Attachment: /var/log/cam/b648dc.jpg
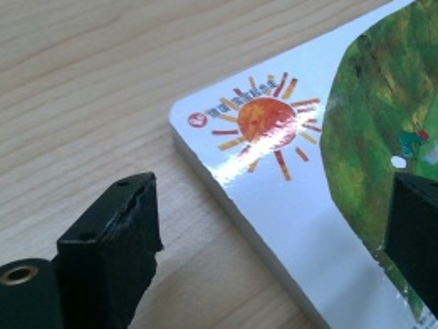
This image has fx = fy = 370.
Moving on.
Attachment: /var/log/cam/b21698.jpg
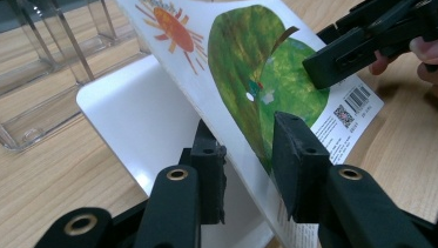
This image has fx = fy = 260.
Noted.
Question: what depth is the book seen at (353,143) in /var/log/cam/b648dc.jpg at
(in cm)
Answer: Its depth is about 12.9 cm.

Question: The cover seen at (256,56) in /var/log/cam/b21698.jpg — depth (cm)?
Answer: It's roughly 16.3 cm from the lens.

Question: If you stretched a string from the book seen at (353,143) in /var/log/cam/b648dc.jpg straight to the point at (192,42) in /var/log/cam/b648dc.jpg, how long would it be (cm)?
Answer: Roughly 8.9 cm.

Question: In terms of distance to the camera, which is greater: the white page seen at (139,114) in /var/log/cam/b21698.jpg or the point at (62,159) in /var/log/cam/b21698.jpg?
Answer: The point at (62,159) in /var/log/cam/b21698.jpg, I'd say.

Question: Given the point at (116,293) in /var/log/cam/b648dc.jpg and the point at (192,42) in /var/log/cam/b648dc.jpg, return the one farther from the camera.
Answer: The point at (192,42) in /var/log/cam/b648dc.jpg is further away.

